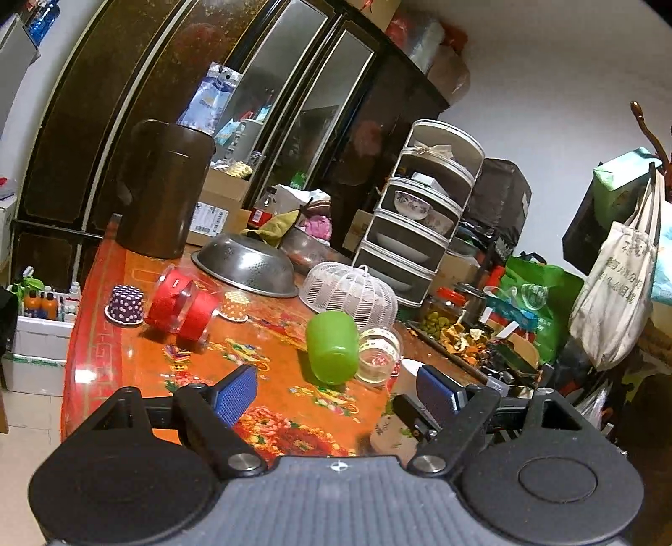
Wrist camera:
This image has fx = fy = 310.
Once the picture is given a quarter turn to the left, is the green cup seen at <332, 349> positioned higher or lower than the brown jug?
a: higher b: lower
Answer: a
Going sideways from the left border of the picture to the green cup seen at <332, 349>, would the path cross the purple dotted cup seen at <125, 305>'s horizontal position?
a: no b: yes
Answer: b
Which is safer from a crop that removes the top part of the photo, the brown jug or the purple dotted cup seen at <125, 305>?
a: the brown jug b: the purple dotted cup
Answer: b
